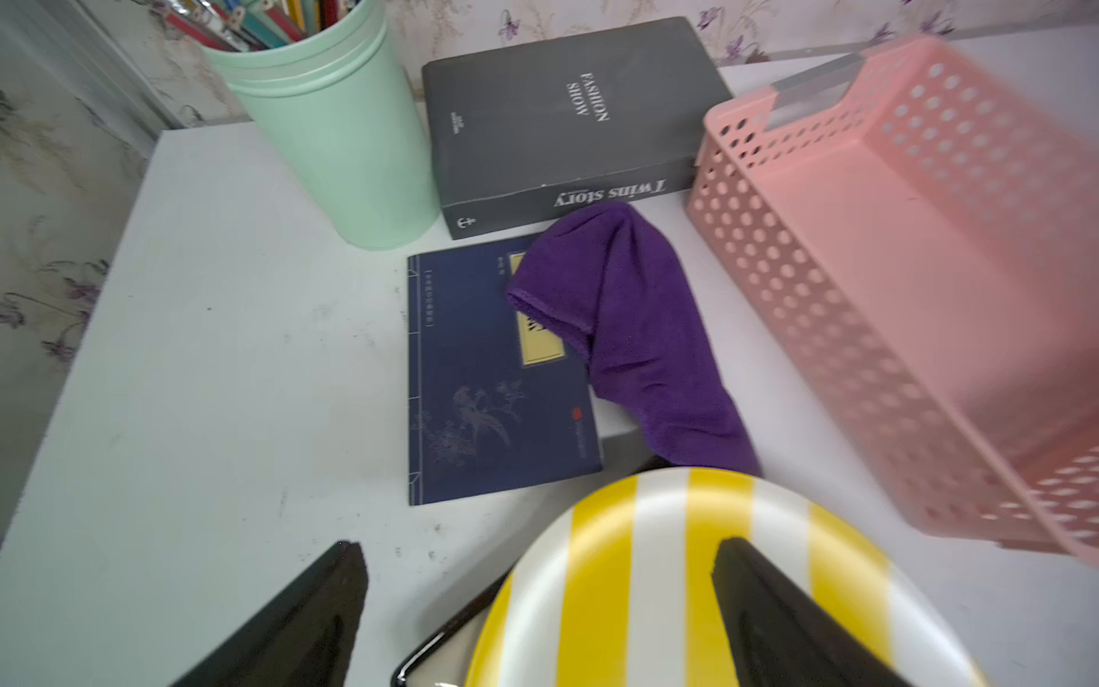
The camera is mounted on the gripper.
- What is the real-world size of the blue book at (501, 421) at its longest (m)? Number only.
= 0.183
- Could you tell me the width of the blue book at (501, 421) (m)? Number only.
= 0.123
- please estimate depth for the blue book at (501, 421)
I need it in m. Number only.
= 0.267
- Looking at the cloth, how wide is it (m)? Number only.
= 0.089
